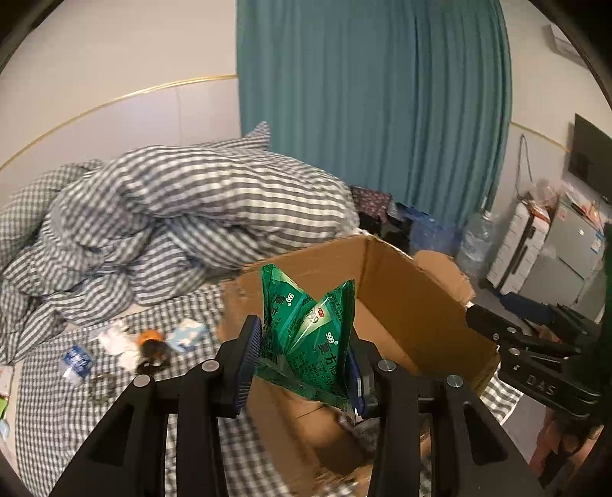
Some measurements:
### Need depth of the green packet seen at (306, 337) from the camera.
That's 4.2 in.

### What's the camera's distance to point (201, 276)?
I'd say 19.3 in.

### what depth is point (442, 196) at
71.6 in.

### In three-dimensional space, how far apart are the green packet seen at (306, 337) and point (201, 276)?
Estimated: 17.3 in.

